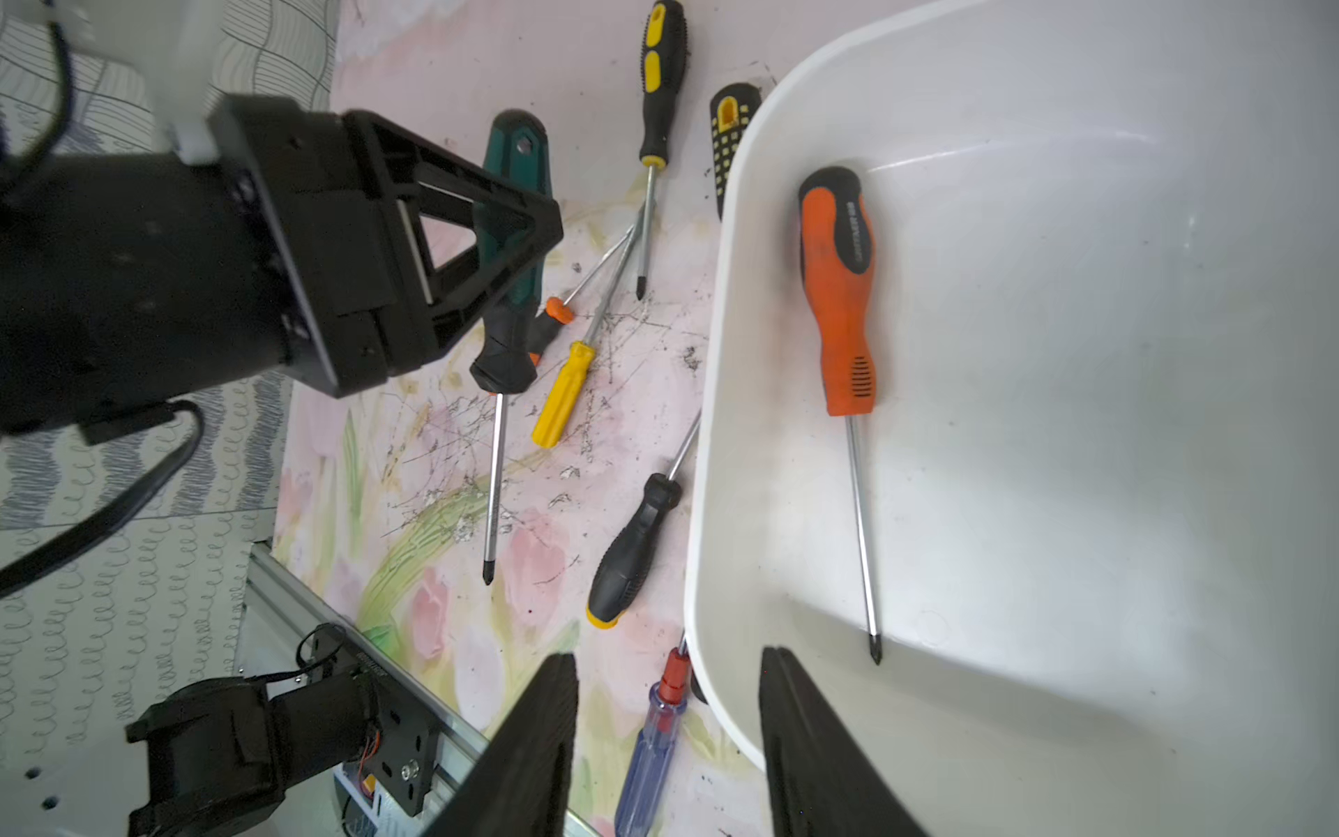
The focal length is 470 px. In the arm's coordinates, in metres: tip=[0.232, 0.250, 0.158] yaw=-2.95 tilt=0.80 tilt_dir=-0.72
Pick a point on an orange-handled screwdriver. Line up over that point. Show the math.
Orange-handled screwdriver: at (838, 291)
Where the gripper would land: (831, 569)
Gap right in the image ≈ 0.015 m
Gap up in the image ≈ 0.110 m
Image right, in the arm's axes = (cos(yaw), sin(yaw)) = (cos(-2.95), sin(-2.95)) = (-0.982, -0.190)
Image up, in the arm's axes = (-sin(yaw), cos(yaw)) = (0.190, -0.982)
Move = gap right * image right + gap up * image up = 0.015 * (-0.982, -0.190) + 0.110 * (0.190, -0.982) = (0.006, -0.111) m
Goal = tip + move = (0.232, 0.250) + (0.006, -0.111) = (0.238, 0.139) m
Distance to move = sqrt(0.006^2 + (-0.111)^2) = 0.111 m
Lined up before the move (within 0.02 m)? 0.111 >= 0.02, so no
